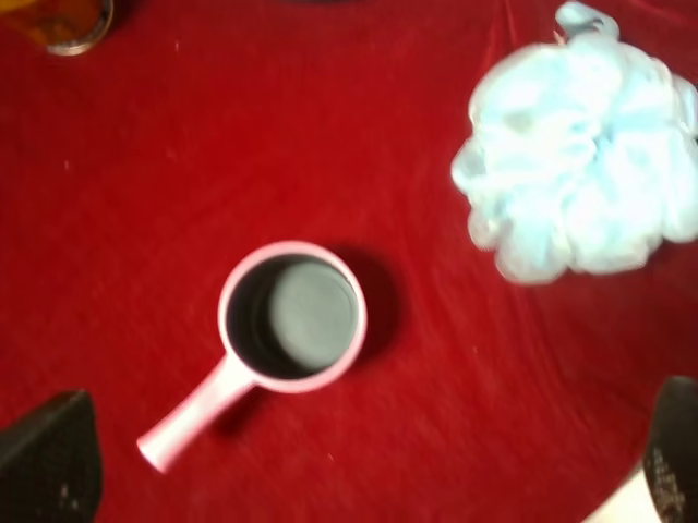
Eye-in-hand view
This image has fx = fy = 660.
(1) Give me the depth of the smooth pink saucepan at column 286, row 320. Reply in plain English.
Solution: Approximately 0.445 m.
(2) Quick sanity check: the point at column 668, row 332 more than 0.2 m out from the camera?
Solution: Yep
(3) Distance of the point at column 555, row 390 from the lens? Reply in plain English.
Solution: Estimated at 0.426 m.
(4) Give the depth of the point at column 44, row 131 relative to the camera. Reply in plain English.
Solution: That's 0.476 m.
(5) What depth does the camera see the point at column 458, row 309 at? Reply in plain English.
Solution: Somewhere near 0.437 m.
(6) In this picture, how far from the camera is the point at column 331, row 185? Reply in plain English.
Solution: About 0.453 m from the camera.
